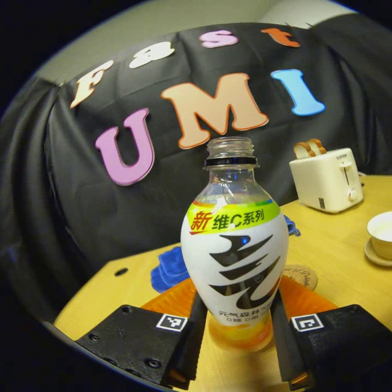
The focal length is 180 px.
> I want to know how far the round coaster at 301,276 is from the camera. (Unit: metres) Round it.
About 0.19 m.
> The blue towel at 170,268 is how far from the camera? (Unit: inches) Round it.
About 14 in.
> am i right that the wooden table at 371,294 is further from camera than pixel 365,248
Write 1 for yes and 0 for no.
0
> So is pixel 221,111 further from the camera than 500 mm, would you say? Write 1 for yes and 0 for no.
1
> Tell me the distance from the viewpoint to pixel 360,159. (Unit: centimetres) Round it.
About 57 cm.
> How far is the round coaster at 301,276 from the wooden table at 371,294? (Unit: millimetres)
About 111 mm.
